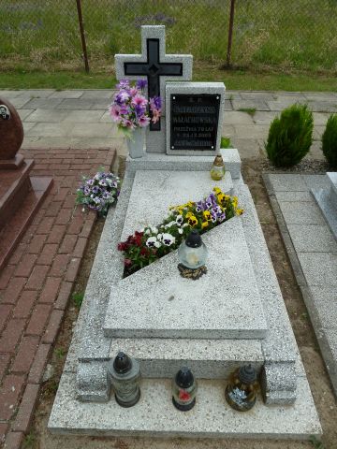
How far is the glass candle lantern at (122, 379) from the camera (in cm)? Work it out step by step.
Endpoints: (119, 351), (132, 406)
True size ≈ 23.1 cm
Size in pixels = √((132 − 119)² + (406 − 351)²) = 57 px
Focal length ≈ 320 px
Distance = focal length × true size ÷ size in pixels = 320 × 23.1 ÷ 57 = 129.7 cm
